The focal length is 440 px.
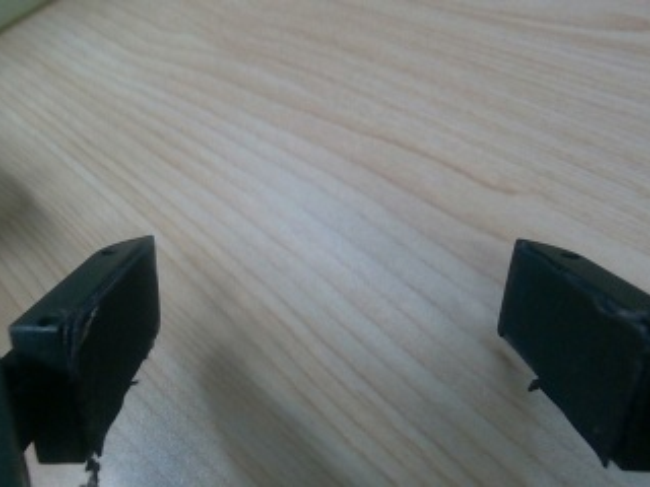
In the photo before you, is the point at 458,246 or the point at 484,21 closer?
the point at 458,246

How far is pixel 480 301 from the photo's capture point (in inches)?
4.57

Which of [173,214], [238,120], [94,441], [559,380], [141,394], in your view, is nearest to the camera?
[94,441]

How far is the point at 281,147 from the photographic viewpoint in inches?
5.92

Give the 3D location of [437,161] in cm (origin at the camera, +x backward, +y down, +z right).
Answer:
(-14.2, -2.6, 3.5)

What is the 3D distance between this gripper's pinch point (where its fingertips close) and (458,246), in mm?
40

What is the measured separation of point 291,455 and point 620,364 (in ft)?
0.217

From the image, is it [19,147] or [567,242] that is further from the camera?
[19,147]

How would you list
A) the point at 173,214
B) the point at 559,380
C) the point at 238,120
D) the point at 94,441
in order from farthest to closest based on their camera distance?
1. the point at 238,120
2. the point at 173,214
3. the point at 559,380
4. the point at 94,441

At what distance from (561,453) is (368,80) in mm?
129

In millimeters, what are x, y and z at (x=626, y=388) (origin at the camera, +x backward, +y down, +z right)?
(-67, 21, 43)

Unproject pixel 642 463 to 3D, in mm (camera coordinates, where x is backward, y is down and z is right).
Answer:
(-70, 33, 47)

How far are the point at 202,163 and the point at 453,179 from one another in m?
0.082

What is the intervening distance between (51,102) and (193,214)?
9.5 centimetres

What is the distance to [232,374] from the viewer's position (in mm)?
109

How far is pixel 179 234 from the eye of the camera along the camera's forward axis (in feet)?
0.438

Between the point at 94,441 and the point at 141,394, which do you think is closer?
the point at 94,441

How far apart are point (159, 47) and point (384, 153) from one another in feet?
0.384

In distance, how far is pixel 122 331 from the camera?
0.073 meters

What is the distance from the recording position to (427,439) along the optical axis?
0.099m

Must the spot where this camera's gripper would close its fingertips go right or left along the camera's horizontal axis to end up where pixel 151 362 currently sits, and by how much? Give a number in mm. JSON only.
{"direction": "left", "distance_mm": 44}

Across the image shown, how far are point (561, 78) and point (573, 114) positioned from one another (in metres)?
0.018

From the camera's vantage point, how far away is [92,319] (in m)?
0.060

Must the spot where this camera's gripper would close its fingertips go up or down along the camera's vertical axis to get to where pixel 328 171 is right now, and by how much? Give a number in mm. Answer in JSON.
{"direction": "up", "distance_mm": 30}

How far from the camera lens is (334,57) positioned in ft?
0.571

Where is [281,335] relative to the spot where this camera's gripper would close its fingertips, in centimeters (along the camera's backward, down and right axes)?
(-0.1, 1.8, -1.0)

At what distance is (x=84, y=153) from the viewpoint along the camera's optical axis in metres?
0.156
